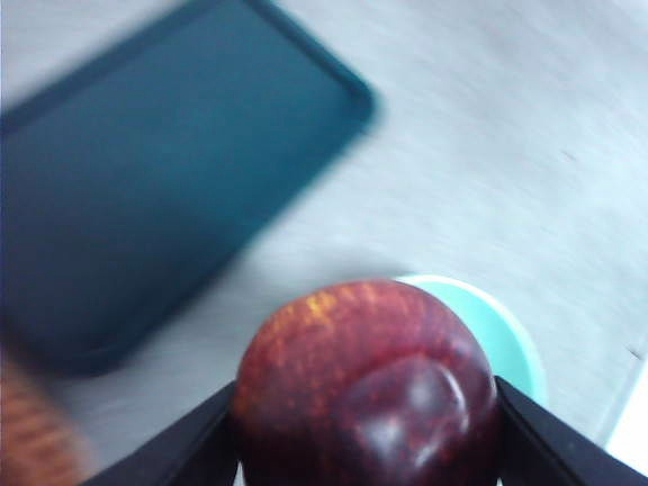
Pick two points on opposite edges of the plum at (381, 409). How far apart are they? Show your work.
Actual size ≈ 5.3 cm
Edge pixels: (232, 409), (497, 409)
Apparent size = 497 − 232 = 265 px
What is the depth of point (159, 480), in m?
0.08
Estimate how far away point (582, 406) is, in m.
0.34
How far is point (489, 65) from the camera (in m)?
0.42
